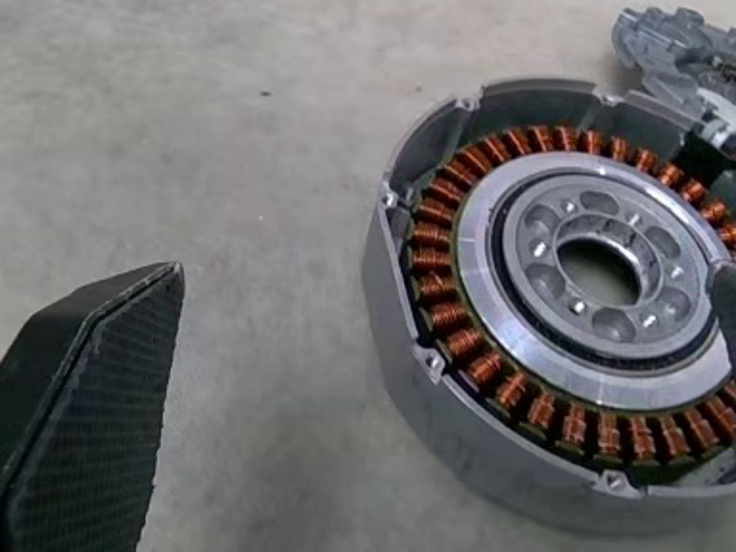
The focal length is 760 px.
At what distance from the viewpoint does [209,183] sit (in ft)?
0.551

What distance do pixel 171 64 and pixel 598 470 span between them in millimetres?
137

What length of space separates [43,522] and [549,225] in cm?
11.7

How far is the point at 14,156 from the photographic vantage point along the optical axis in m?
0.162

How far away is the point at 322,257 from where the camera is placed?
16.3 cm

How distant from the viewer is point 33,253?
5.89 inches

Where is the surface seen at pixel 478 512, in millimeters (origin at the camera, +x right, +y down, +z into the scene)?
(19, 42, 138)

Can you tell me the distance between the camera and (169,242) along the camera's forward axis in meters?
0.157

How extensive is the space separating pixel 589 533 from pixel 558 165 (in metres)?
0.073

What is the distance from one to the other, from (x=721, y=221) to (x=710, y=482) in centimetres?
6.0

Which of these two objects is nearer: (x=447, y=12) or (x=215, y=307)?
(x=215, y=307)

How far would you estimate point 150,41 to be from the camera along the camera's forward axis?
191mm

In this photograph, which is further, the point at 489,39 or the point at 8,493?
the point at 489,39

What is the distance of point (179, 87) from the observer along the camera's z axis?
0.184 m

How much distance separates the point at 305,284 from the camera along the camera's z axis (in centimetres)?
15.8

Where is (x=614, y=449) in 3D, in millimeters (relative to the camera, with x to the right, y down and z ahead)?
(40, 28, 127)

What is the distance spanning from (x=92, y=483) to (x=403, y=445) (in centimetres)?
7.9

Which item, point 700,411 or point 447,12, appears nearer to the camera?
point 700,411

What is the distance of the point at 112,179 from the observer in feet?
0.537

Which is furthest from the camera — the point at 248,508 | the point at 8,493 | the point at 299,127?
the point at 299,127

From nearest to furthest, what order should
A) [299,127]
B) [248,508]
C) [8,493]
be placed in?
[8,493] → [248,508] → [299,127]

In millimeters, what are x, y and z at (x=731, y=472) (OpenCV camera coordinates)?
(64, 34, 137)
